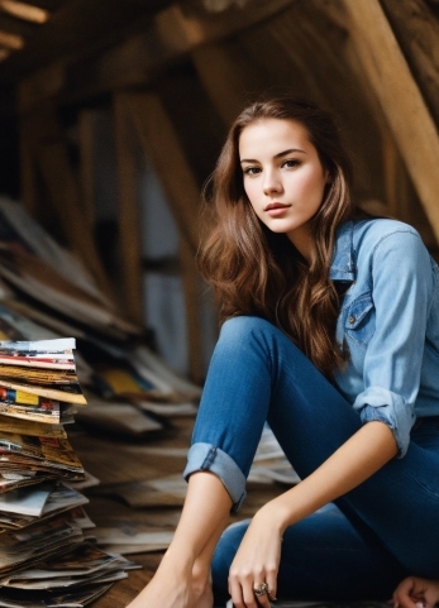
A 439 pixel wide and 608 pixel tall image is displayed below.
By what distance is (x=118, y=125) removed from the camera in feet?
13.7

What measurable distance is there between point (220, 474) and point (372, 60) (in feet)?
4.35

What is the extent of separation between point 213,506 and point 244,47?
2.16 meters

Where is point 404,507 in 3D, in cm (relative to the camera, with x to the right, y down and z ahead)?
(29, 32, 159)

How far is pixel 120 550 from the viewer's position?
6.79 ft

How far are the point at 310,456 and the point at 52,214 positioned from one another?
3490 mm

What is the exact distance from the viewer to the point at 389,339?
1.59m

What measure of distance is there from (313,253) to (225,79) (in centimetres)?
176

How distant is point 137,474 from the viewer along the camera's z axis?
8.79 ft

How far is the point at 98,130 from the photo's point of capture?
4591mm

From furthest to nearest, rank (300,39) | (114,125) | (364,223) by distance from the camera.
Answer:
(114,125)
(300,39)
(364,223)

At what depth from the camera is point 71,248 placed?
15.3 ft

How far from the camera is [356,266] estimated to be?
174 cm

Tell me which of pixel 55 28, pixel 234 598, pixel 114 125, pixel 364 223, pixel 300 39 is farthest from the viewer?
pixel 114 125

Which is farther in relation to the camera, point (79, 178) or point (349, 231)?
point (79, 178)

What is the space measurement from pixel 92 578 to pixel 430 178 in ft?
4.14

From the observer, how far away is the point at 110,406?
3.38m

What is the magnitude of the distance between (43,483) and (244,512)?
2.14ft

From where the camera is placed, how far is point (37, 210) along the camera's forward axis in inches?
192

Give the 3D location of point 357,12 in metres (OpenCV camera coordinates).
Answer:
(0.33, -0.69, 2.47)

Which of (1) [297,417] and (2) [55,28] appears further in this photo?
(2) [55,28]

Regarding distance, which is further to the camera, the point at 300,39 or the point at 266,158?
the point at 300,39

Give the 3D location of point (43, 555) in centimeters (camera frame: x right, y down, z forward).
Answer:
(-32, 46, 183)
